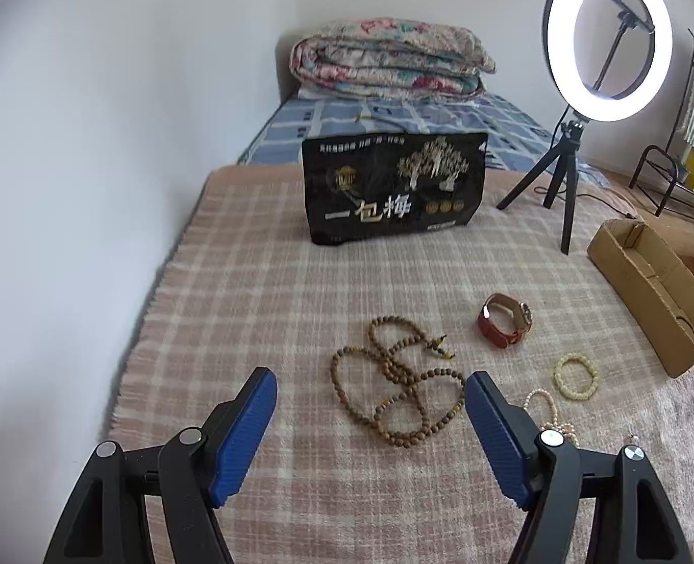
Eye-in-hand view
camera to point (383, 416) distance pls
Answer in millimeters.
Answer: 250 millimeters.
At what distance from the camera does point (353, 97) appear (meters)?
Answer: Around 0.988 meters.
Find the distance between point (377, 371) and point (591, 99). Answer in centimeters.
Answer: roughly 43.7 centimeters
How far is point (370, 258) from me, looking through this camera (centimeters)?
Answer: Somewhere near 38.4 centimeters.
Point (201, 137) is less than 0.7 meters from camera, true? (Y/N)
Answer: Y
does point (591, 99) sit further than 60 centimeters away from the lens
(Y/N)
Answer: N
